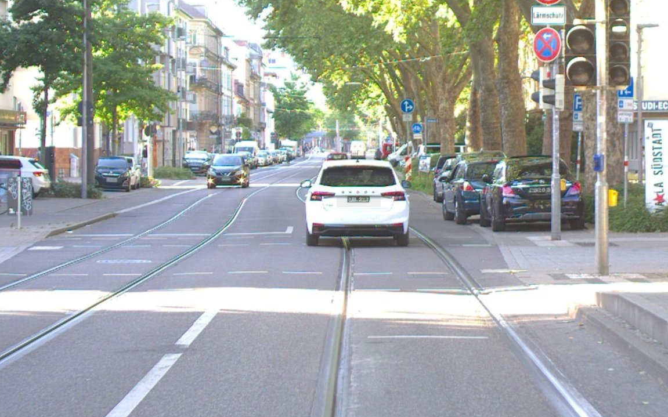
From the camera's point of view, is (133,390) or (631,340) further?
(631,340)

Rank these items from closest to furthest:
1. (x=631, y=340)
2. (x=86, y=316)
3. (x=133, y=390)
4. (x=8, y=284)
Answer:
(x=133, y=390) < (x=631, y=340) < (x=86, y=316) < (x=8, y=284)

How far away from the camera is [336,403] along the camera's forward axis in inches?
492

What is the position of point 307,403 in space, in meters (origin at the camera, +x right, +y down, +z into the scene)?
(-0.16, 1.19, 12.21)

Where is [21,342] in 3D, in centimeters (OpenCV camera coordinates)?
(-259, 111, 1660)

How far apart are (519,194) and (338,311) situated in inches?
751

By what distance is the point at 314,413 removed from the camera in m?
11.8

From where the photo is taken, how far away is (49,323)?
18.4m

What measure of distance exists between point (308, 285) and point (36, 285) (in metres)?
3.32

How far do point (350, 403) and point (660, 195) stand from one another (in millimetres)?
25871

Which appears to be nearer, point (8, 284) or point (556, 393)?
point (556, 393)

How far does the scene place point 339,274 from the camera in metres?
25.5

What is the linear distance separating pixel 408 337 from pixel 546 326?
1.55 m

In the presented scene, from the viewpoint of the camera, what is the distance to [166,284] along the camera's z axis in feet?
77.6

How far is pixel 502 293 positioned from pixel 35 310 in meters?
5.21

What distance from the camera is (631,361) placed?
14.4 metres

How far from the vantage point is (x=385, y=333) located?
1703cm

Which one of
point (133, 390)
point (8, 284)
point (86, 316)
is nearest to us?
point (133, 390)

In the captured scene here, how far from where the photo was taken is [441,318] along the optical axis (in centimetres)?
1866

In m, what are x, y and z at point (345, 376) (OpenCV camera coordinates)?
(0.08, 1.17, 13.95)

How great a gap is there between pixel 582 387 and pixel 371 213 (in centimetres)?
1871

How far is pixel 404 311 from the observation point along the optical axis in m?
19.6

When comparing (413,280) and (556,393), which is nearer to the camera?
(556,393)
